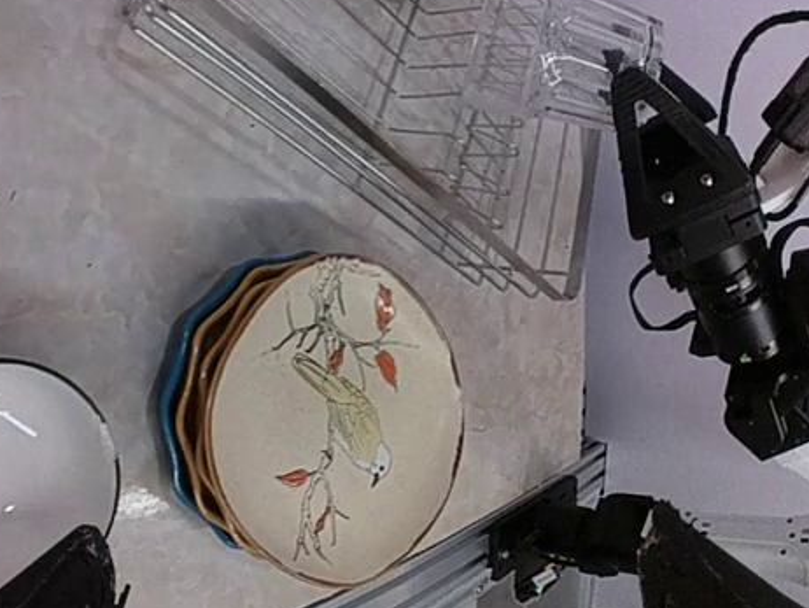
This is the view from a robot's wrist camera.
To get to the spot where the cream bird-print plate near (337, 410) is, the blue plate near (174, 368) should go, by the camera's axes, 8.7 cm to the right, 3.2 cm down and 4.4 cm forward.
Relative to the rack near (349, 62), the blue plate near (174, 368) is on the left in the image.
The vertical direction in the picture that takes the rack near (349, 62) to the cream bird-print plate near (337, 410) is down.
